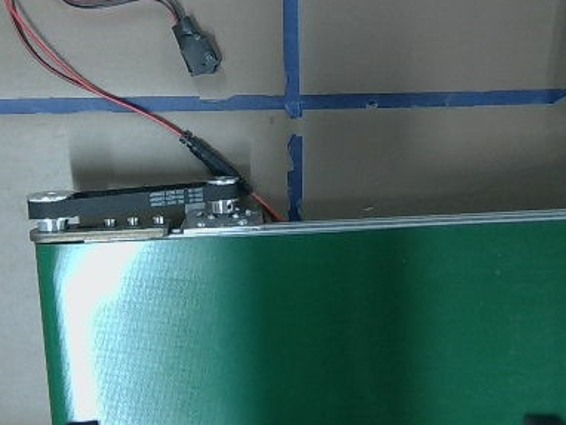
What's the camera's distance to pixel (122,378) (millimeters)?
Roughly 410 millimeters
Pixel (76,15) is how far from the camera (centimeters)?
Roughly 43.7 centimeters
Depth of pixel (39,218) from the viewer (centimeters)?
Roughly 39.3 centimeters
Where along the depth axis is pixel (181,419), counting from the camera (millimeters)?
Roughly 417 millimeters
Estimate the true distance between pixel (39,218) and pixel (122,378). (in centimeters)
Roughly 10.7 centimeters
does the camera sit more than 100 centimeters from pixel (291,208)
Nope
